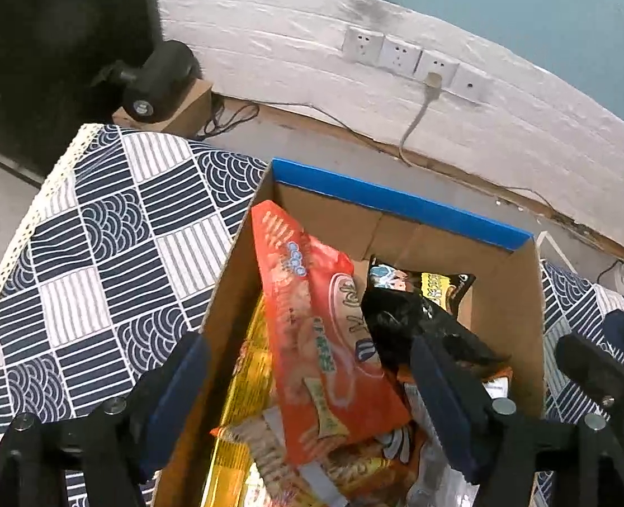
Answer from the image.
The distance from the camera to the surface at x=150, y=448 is 67 mm.
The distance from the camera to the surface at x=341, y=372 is 181 mm.
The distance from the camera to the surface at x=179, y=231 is 335 mm.
